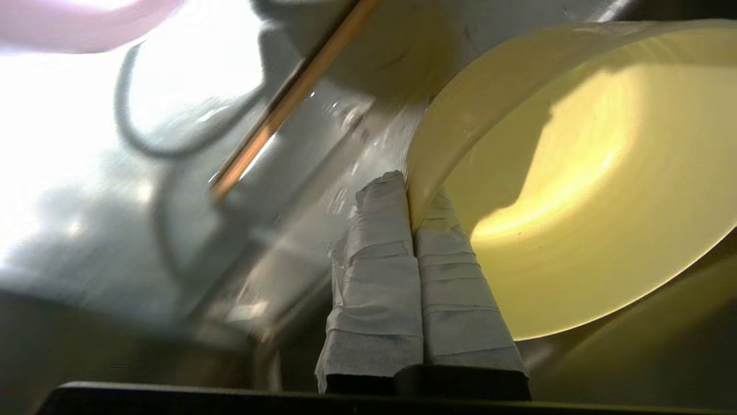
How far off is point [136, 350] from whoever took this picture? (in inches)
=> 9.5 inches
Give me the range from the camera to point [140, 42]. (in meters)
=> 0.165 meters
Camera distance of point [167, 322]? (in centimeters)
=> 25.5 centimeters
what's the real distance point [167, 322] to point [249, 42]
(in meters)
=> 0.195 meters
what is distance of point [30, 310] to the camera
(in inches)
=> 8.3 inches
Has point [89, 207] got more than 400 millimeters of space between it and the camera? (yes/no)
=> no
